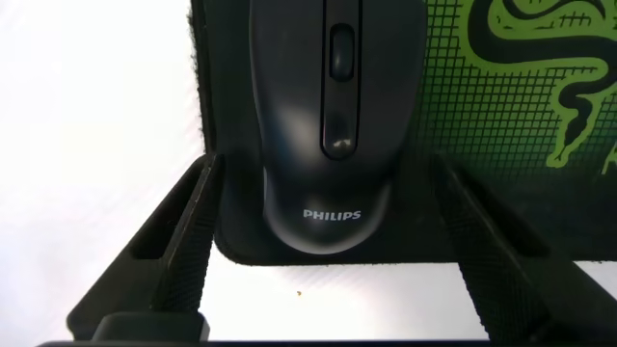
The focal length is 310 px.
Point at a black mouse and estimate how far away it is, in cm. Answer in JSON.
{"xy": [337, 48], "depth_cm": 9.0}
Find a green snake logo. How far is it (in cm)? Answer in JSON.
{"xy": [525, 35], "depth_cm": 12.2}
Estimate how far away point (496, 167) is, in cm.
14.3
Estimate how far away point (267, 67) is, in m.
0.093
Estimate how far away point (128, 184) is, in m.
0.141
